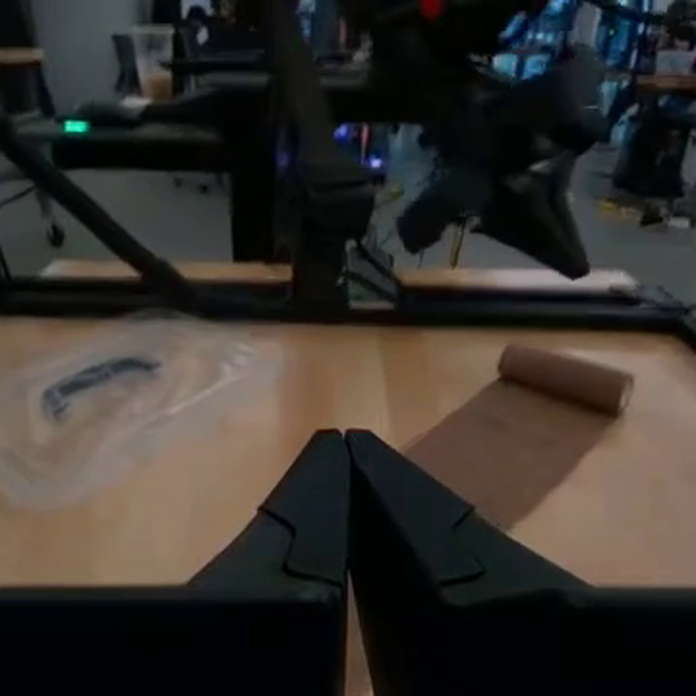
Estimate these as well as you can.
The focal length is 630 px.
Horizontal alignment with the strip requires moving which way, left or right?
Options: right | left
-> right
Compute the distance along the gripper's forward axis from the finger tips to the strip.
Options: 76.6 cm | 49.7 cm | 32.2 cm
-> 32.2 cm
